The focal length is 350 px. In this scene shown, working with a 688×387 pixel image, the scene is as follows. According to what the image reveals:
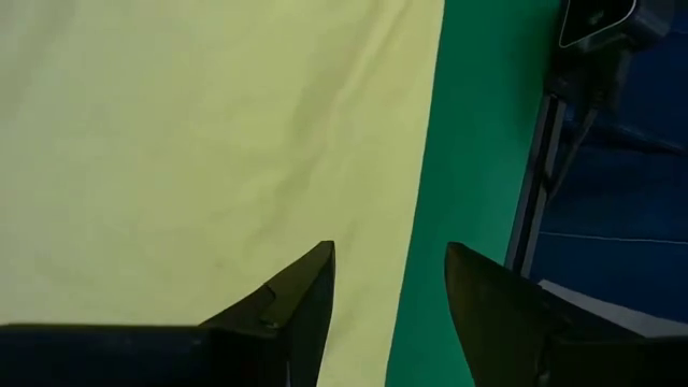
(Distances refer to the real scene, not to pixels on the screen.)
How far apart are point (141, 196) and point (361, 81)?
0.129 m

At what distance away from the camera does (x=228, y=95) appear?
179 mm

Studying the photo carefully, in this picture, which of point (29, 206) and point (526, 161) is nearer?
point (29, 206)

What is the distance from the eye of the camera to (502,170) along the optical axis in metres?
0.215

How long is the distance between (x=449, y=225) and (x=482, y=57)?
107 millimetres

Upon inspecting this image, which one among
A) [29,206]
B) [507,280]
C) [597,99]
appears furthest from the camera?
[597,99]

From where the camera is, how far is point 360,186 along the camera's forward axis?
0.193 m

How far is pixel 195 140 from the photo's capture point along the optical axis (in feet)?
0.571

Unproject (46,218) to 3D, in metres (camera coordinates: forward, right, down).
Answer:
(0.157, -0.137, 0.010)

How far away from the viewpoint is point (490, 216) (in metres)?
0.211

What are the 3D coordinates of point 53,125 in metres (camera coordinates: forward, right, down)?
(0.159, -0.136, -0.033)

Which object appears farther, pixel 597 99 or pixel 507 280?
pixel 597 99

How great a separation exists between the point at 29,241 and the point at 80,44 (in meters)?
0.094

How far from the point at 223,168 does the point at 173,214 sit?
0.033 metres

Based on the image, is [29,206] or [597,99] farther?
[597,99]

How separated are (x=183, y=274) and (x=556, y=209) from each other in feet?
1.200

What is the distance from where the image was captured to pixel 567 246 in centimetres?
37.4

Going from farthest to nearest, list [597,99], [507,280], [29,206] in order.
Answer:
[597,99], [29,206], [507,280]

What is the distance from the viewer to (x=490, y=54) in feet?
0.712

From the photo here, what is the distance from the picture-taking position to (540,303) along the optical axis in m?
0.065

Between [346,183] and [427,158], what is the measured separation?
51 mm

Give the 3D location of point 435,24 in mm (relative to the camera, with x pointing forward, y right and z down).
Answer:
(209, 54, -104)

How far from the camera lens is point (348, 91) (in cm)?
19.4
